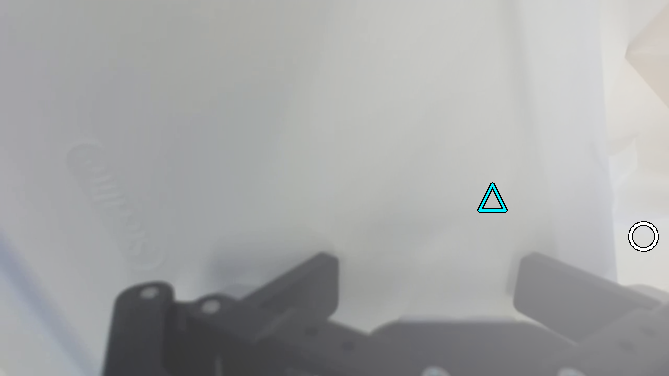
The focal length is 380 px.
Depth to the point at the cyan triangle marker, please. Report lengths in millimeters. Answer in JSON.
{"estimate_mm": 146}
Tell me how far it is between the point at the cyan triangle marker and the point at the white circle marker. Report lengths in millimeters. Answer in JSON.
{"estimate_mm": 86}
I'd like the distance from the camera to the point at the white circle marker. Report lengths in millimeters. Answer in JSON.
{"estimate_mm": 173}
